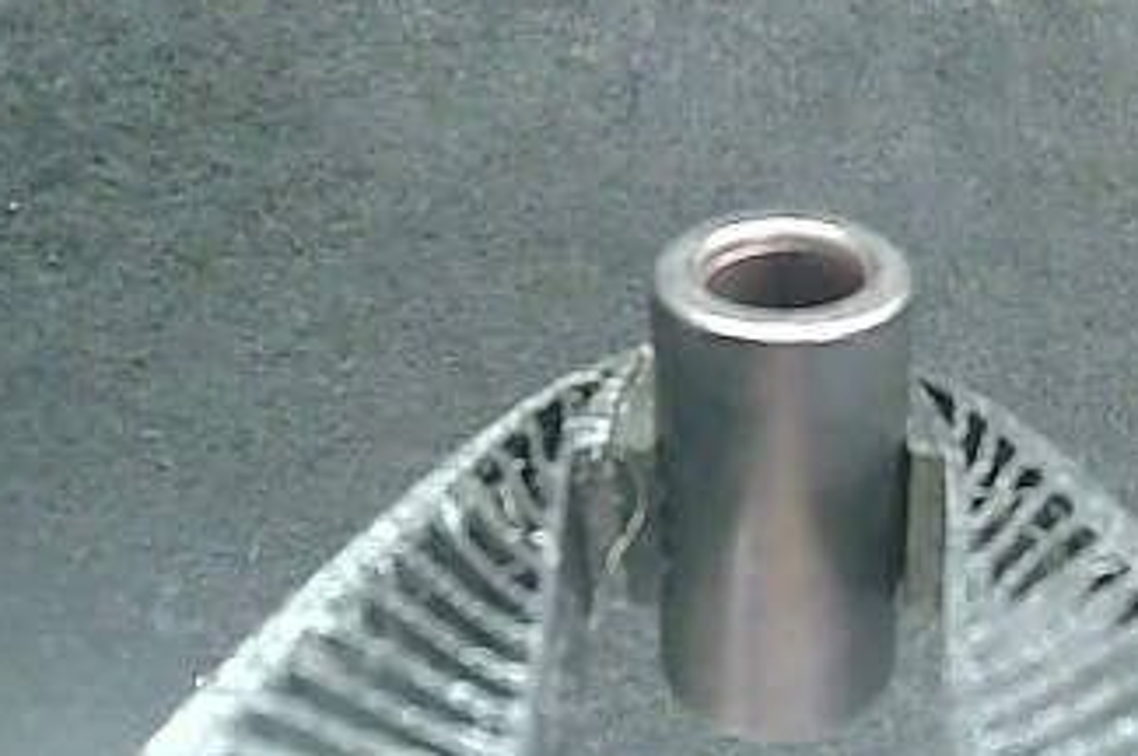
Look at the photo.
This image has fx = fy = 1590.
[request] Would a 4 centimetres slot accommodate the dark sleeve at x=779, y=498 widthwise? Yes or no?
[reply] Yes.
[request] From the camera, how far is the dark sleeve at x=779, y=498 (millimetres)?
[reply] About 116 millimetres.
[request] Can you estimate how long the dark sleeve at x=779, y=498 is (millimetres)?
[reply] About 41 millimetres.
